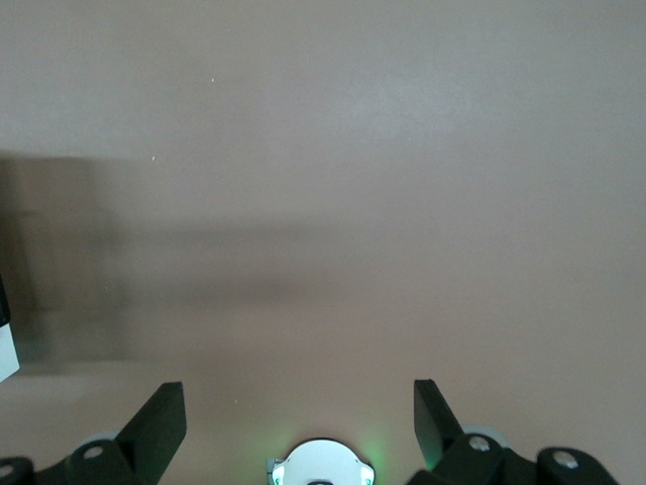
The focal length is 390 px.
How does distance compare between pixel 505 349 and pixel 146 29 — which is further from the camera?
pixel 505 349

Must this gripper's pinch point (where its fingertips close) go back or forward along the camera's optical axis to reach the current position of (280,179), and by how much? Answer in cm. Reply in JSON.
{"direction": "forward", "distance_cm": 44.9}

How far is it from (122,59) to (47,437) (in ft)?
2.288

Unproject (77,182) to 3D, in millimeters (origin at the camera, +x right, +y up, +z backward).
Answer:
(-400, 99, -624)

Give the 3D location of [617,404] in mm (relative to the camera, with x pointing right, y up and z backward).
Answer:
(511, -281, -678)

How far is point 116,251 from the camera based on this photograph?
648 mm

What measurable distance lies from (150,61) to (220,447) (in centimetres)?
67.4

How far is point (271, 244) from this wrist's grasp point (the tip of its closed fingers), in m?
0.483

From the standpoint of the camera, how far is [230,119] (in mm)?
596

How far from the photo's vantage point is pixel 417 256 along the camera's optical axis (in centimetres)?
63.3

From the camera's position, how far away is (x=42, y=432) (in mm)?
733

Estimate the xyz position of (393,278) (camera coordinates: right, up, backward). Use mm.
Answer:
(111, -56, -642)

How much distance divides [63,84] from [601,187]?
84.3 centimetres

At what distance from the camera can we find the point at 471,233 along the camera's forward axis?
2.039ft

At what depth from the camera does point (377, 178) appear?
1.995ft

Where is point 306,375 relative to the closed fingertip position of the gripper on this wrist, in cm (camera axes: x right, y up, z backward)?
(-2.3, -17.1, -52.3)

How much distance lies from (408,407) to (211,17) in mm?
709

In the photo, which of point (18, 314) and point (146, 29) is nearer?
point (146, 29)

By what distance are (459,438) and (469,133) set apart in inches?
21.92

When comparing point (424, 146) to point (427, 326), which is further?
point (427, 326)

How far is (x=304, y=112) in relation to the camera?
23.23 inches

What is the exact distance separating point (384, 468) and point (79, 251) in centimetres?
66.6

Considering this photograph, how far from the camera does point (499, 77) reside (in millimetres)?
570

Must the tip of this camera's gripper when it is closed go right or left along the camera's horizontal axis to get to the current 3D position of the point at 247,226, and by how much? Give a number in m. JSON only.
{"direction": "left", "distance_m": 0.115}

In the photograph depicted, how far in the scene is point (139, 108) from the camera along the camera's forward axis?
0.597 m
